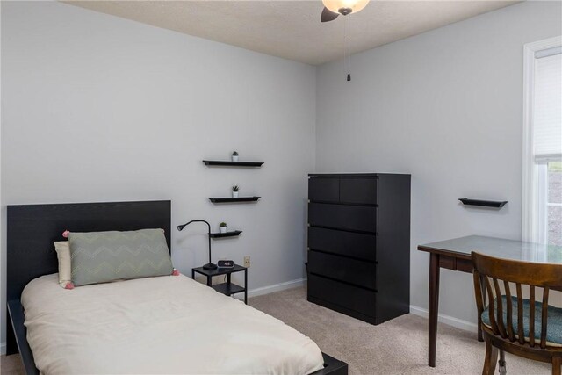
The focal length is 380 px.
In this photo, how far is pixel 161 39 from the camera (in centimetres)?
340

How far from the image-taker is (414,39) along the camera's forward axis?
3537mm

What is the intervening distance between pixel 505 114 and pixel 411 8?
1.09 m

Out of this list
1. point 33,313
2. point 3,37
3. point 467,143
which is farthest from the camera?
point 467,143

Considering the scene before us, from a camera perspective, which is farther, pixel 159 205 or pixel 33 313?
pixel 159 205

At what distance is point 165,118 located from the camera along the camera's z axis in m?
3.42

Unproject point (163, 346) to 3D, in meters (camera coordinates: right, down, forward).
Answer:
(-0.50, 0.68, 1.63)

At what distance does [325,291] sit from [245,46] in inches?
100

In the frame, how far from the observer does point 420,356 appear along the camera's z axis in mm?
2672

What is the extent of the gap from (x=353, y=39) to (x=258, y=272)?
2523mm

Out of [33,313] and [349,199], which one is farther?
[349,199]

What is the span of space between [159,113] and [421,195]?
8.07ft

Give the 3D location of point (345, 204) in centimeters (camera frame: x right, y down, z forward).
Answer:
(59, 15, 350)

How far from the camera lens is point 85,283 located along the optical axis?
2537 millimetres

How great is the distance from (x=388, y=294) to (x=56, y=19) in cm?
347

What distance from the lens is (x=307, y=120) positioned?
4.51 meters

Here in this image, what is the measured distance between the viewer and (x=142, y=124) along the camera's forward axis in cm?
330

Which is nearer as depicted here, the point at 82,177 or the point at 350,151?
the point at 82,177

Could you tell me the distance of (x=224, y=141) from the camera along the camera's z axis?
12.5 feet

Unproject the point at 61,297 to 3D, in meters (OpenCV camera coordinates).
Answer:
(-1.32, 0.66, 2.29)

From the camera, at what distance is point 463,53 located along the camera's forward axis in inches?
125

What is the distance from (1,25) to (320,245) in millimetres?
3095

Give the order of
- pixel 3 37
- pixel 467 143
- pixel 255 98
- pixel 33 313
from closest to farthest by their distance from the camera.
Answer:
pixel 33 313 < pixel 3 37 < pixel 467 143 < pixel 255 98
